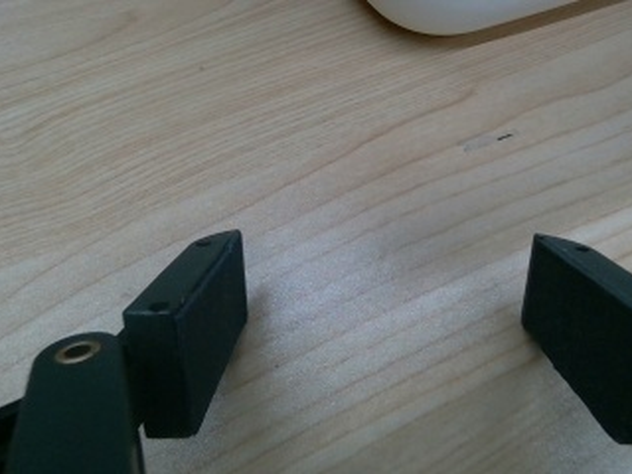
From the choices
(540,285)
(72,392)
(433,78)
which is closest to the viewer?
(72,392)

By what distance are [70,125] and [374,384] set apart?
0.404 feet

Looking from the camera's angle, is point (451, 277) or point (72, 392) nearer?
point (72, 392)

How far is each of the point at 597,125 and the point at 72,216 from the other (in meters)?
0.162

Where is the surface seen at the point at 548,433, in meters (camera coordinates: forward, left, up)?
(0.090, -0.051, -0.043)

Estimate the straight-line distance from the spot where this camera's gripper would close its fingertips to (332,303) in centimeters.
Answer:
1.6

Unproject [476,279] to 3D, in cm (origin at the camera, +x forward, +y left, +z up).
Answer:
(10.9, -4.2, -1.1)

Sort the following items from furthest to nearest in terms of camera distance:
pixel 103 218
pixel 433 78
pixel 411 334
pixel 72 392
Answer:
1. pixel 433 78
2. pixel 103 218
3. pixel 411 334
4. pixel 72 392

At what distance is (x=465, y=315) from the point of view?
10.5 centimetres

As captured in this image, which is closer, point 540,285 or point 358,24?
point 540,285

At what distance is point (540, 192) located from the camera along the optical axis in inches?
4.75

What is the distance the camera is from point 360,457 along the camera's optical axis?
9.1 centimetres

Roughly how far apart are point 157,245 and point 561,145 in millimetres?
124

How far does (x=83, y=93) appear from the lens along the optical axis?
0.486 feet

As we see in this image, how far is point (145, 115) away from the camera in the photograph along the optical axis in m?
0.142

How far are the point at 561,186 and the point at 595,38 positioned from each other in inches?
2.90

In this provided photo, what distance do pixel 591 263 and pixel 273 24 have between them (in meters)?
0.140

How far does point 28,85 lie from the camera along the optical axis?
0.495 feet

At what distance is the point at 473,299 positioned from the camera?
0.349 ft

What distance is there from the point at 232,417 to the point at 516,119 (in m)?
0.120

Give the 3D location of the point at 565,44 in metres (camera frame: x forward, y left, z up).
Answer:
(0.151, -0.092, 0.071)

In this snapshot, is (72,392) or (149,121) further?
(149,121)

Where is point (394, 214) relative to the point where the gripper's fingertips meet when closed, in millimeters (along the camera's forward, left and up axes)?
(7, -5, 14)

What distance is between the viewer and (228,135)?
0.449ft

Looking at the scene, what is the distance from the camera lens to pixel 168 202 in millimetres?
126

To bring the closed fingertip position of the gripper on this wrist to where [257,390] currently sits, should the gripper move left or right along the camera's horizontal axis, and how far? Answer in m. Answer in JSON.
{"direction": "left", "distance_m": 0.030}

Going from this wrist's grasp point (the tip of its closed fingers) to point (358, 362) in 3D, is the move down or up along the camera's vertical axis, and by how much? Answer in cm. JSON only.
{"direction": "down", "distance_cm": 2.2}
